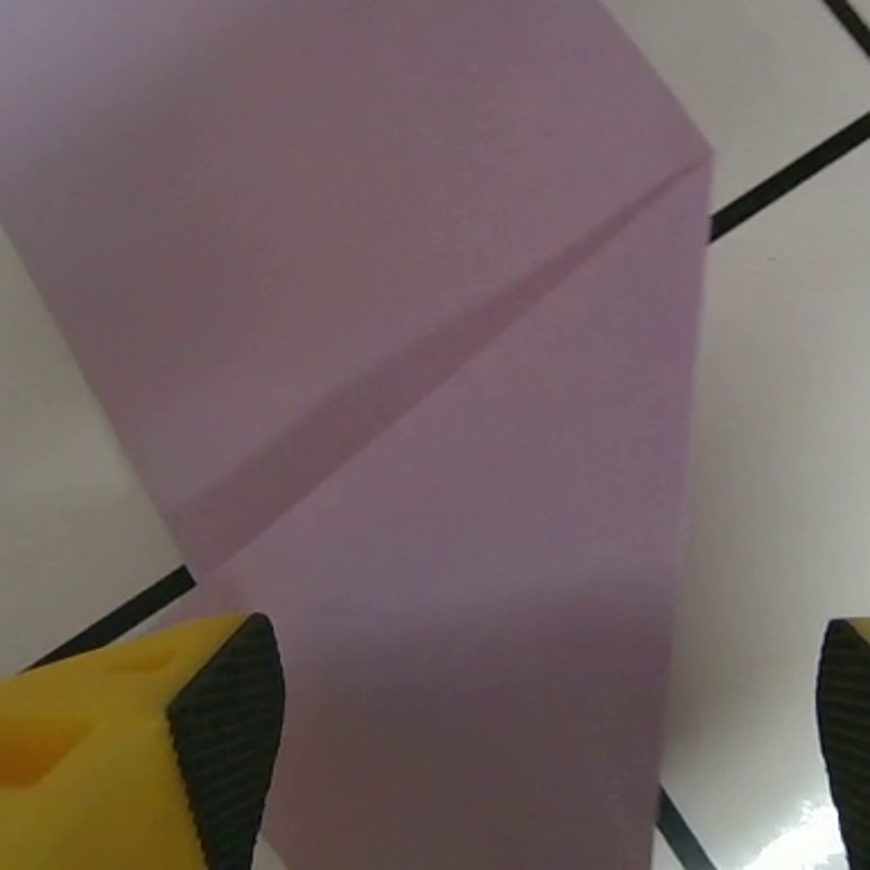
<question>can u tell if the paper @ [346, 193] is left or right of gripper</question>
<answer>From what I can see, left.</answer>
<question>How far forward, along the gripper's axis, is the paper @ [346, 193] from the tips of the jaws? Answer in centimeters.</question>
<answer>7.5 centimeters from the fingertips.</answer>
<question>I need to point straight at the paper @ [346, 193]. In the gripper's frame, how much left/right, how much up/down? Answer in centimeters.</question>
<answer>You'd move 3.3 centimeters left and 2.7 centimeters up.</answer>
